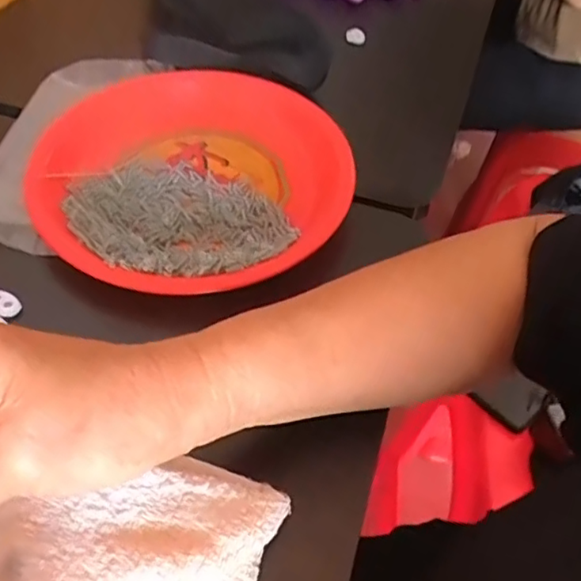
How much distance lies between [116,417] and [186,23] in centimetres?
52.1

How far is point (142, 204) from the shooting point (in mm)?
439

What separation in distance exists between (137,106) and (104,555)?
14.39 inches

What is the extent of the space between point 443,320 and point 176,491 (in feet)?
0.50

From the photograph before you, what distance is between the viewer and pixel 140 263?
0.39 m

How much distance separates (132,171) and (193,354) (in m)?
0.25

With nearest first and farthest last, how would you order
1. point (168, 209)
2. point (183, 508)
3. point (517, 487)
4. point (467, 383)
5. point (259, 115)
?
point (183, 508) < point (467, 383) < point (168, 209) < point (259, 115) < point (517, 487)

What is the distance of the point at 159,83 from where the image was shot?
51.4cm

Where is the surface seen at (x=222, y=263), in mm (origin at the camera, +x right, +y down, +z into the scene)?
(-44, -17, 394)

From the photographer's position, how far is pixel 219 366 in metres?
0.24

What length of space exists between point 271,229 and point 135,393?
0.779 feet

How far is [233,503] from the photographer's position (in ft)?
0.94

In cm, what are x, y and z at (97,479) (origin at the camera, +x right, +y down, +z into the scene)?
(-6.7, 6.6, 21.1)

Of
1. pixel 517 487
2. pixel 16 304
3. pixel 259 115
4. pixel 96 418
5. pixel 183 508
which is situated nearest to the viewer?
pixel 96 418

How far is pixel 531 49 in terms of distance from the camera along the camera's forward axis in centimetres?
102.4

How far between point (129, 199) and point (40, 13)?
15.72 inches

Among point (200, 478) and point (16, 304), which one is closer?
point (200, 478)

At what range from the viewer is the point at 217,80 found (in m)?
0.51

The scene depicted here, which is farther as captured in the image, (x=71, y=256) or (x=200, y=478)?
(x=71, y=256)

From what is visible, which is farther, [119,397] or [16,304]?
[16,304]

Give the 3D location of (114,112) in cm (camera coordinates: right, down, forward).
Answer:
(-14.7, -14.8, 51.0)

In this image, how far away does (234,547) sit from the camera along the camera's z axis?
270mm

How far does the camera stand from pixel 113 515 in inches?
11.31
